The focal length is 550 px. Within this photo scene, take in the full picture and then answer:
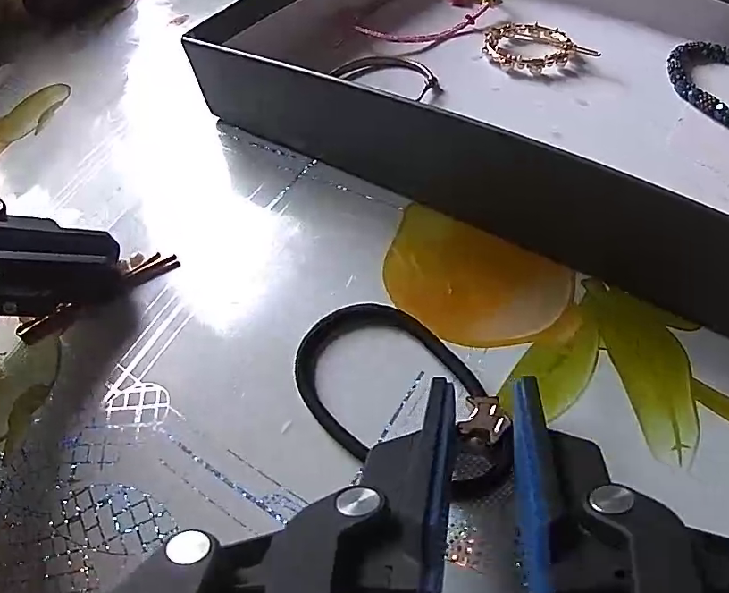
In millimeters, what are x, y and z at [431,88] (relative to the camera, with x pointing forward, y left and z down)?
(208, -25, -83)

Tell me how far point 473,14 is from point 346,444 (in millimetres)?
217

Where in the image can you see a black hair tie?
(341, 385)

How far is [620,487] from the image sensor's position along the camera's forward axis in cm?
7.7

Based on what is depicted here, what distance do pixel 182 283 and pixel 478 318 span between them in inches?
3.72

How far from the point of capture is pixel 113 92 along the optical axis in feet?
0.878

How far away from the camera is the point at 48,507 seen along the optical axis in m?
0.133

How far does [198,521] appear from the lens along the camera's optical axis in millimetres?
126

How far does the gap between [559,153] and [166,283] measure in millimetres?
128

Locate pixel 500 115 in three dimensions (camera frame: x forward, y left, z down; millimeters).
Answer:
(191, -49, -67)

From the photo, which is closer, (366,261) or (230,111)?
(366,261)

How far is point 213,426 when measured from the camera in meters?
0.141

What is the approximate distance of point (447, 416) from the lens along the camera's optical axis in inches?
4.21

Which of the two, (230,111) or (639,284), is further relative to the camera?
(230,111)

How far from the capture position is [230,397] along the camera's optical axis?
0.145 meters

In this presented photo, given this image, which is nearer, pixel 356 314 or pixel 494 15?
pixel 356 314

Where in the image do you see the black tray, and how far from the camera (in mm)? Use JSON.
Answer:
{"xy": [576, 203], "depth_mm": 128}

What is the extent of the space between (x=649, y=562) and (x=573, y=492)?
0.78 inches

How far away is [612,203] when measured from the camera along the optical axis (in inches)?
4.73
